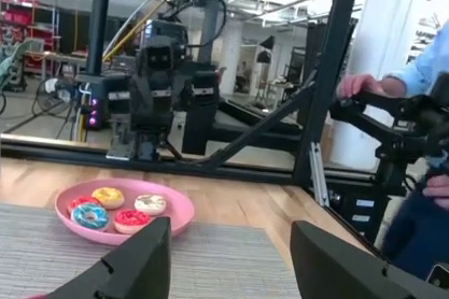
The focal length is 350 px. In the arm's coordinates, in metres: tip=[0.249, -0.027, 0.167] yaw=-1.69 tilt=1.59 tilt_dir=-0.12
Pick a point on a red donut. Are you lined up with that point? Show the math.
Red donut: at (130, 219)
Where the gripper would land if lowered vertically: below the picture
Gap right in the picture ≈ -0.088 m
Gap up in the picture ≈ 0.349 m
Picture right, in the arm's axes = (cos(yaw), sin(yaw)) = (cos(-1.69), sin(-1.69)) = (-0.119, -0.993)
Picture up, in the arm's axes = (-sin(yaw), cos(yaw)) = (0.993, -0.119)
Move = gap right × picture right + gap up × picture up = -0.088 × (-0.119, -0.993) + 0.349 × (0.993, -0.119) = (0.357, 0.046) m
Goal = tip + move = (0.249, -0.027) + (0.357, 0.046) = (0.606, 0.019) m
Length of the move = √(0.357² + 0.046²) = 0.360 m
Lined up (within 0.02 m)? 0.360 ≥ 0.02, so no
